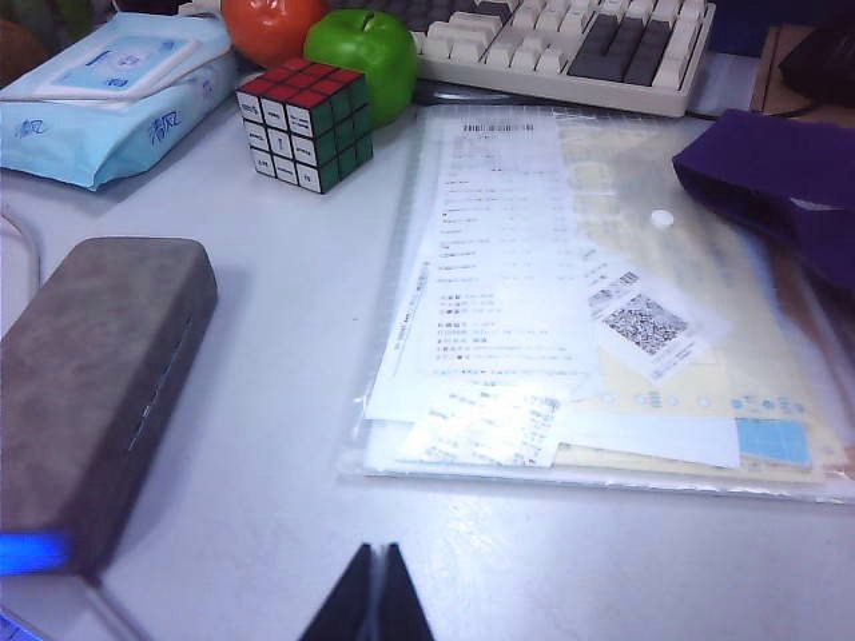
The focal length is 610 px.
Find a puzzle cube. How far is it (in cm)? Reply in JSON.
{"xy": [303, 110], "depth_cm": 35.3}
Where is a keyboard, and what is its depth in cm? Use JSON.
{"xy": [619, 54], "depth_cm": 43.1}
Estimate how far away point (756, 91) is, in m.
0.427
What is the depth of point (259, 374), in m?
0.279
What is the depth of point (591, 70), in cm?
42.7
